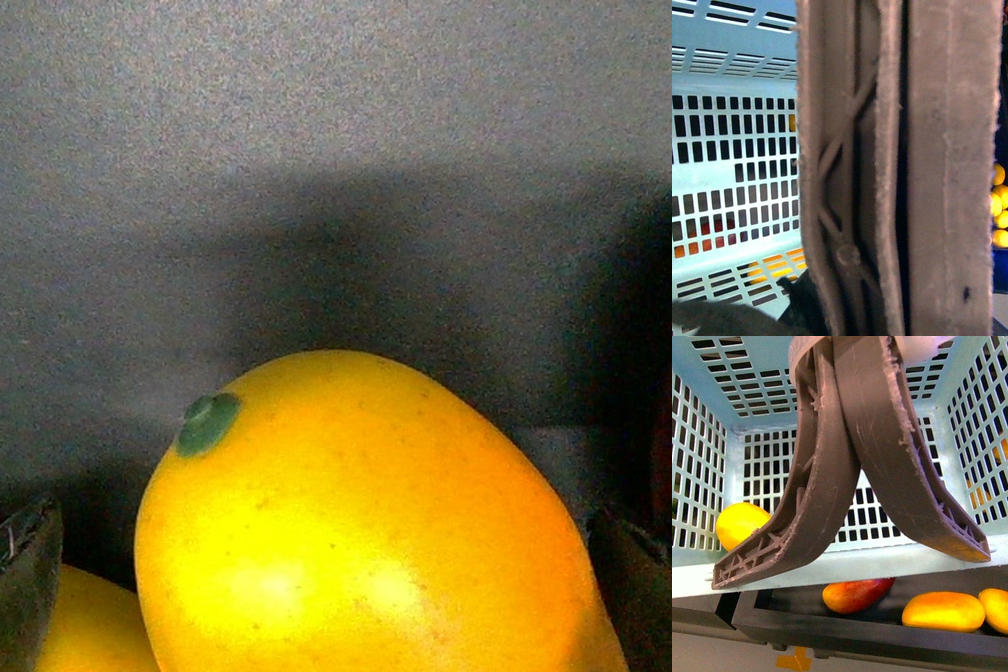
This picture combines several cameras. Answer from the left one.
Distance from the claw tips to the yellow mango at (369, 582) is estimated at 3.3 cm.
